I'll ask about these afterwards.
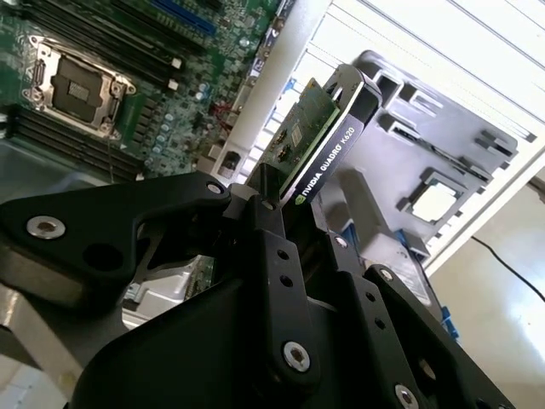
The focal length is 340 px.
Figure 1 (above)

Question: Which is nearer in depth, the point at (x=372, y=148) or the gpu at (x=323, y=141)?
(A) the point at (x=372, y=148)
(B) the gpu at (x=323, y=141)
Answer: (B)

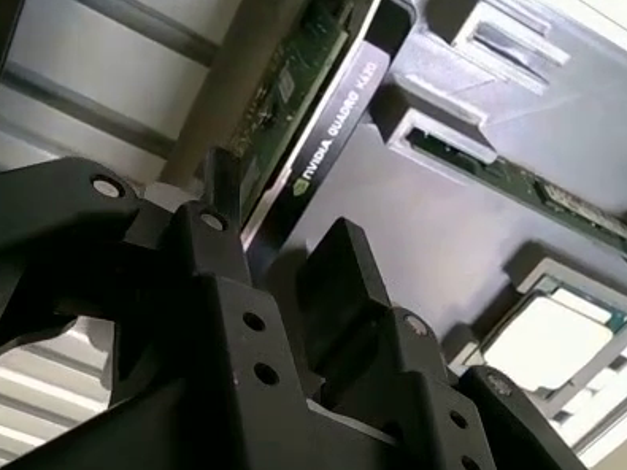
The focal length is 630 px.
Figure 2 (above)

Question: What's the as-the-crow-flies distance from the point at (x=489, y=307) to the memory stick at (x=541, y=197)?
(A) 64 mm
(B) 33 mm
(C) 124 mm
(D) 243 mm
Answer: (A)

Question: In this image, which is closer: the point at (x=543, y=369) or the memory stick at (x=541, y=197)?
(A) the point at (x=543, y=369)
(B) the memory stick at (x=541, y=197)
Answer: (B)

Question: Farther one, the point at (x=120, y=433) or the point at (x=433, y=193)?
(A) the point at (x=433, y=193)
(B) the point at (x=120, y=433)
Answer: (A)

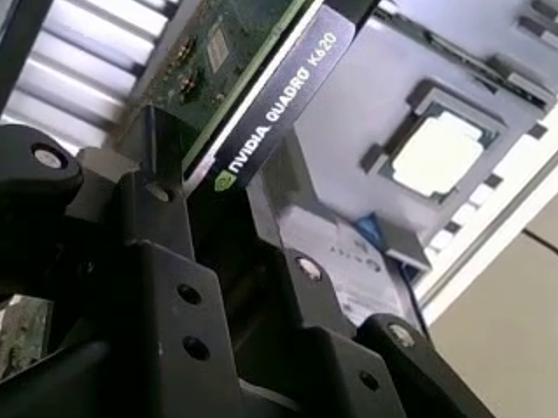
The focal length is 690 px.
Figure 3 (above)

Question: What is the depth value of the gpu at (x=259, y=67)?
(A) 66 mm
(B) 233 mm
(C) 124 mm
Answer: (C)

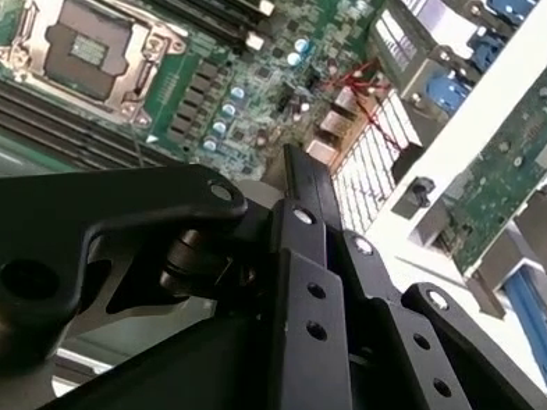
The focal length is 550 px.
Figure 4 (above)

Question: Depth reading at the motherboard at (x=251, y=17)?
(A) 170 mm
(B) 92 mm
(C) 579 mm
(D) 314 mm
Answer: (D)

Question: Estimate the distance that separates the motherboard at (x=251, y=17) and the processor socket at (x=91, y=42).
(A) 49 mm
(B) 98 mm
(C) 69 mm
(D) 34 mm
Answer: (B)

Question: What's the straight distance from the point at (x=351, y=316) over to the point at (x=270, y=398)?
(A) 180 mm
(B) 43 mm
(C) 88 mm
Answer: (B)

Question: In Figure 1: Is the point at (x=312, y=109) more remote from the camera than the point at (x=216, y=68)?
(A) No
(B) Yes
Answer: (A)

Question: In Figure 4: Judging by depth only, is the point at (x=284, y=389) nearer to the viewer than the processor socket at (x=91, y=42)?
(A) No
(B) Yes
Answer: (B)

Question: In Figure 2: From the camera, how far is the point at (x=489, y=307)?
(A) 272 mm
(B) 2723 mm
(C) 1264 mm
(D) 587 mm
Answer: (A)

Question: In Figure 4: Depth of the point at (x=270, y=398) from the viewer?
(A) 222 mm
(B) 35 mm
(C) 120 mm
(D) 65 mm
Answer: (D)

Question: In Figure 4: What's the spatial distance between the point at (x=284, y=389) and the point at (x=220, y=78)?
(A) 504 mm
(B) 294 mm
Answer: (B)

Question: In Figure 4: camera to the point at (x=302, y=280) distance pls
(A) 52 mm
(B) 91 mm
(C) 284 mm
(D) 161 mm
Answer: (B)

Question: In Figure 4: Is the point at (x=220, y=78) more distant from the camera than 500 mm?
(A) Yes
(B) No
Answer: (B)

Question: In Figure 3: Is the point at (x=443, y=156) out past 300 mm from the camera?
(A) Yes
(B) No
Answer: (A)

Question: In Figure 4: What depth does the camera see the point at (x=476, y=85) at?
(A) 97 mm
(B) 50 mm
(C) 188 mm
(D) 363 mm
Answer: (C)

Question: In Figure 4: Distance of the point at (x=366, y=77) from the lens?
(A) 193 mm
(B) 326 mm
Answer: (B)

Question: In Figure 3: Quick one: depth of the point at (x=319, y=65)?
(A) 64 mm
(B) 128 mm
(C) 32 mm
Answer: (B)

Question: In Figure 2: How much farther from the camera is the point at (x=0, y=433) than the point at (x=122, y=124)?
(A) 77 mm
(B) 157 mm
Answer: (A)

